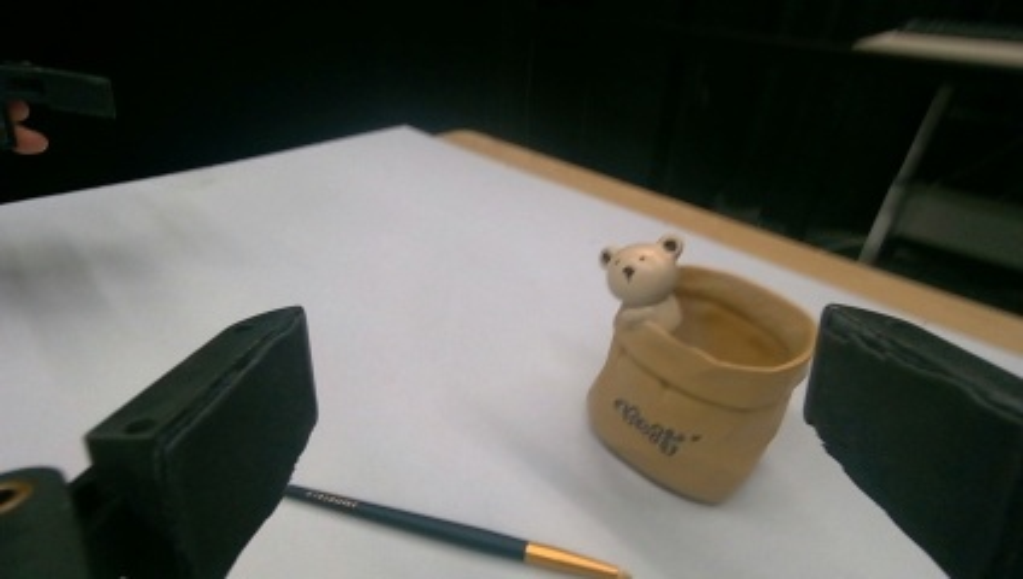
**What's the tan cup-shaped holder at (693, 387)'s width, in cm? Just the number.**
7.3

**How much distance separates the camera from the pen at (541, 556), in cm? Just the number.**
19.9

